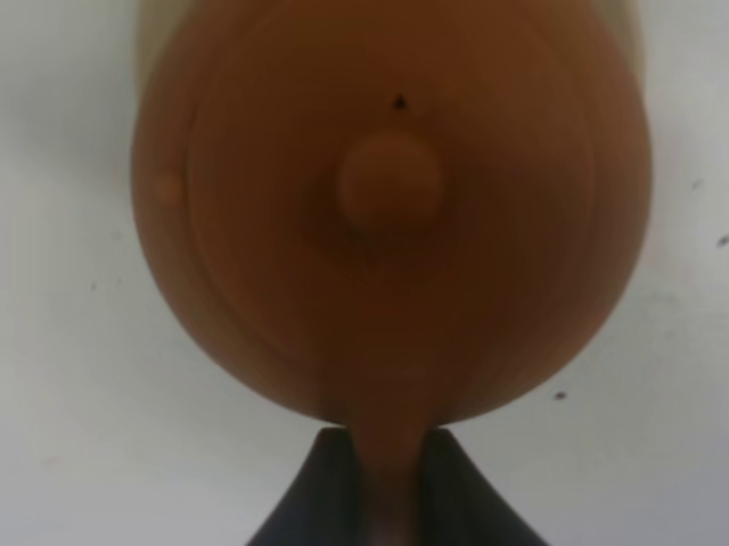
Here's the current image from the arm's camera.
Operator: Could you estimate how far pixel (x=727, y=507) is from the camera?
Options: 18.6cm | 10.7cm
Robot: 18.6cm
